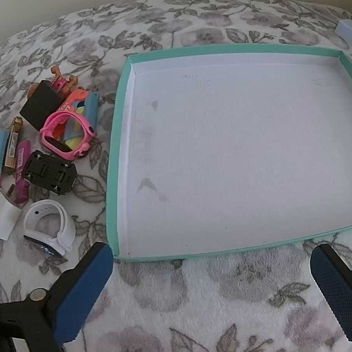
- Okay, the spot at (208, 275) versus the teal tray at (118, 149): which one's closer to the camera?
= spot at (208, 275)
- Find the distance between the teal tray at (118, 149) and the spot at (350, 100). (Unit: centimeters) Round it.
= 28
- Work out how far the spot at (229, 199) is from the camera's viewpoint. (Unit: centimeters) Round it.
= 20
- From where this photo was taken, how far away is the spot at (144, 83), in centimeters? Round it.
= 27
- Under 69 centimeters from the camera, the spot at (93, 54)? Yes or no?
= yes
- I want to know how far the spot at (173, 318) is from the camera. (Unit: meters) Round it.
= 0.17
